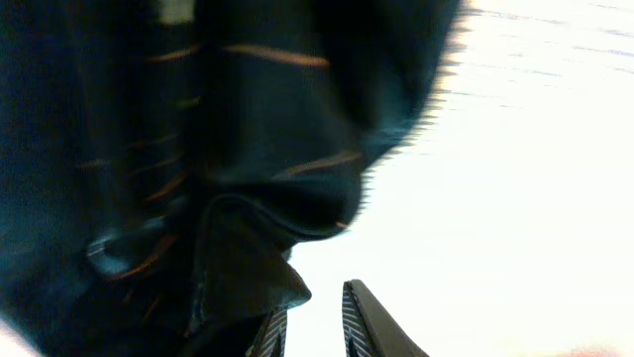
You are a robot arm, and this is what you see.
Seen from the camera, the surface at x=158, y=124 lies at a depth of 3.7 inches.
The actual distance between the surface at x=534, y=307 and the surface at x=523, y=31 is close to 6.7 inches.
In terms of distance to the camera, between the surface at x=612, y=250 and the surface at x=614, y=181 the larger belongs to the surface at x=612, y=250.
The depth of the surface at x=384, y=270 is 5.8 inches.
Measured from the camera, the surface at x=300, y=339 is 7.2 inches away.
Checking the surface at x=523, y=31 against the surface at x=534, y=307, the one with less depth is the surface at x=523, y=31.
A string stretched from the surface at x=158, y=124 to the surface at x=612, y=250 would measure 8.1 inches.
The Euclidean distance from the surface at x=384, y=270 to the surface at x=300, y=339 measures 2.9 inches.
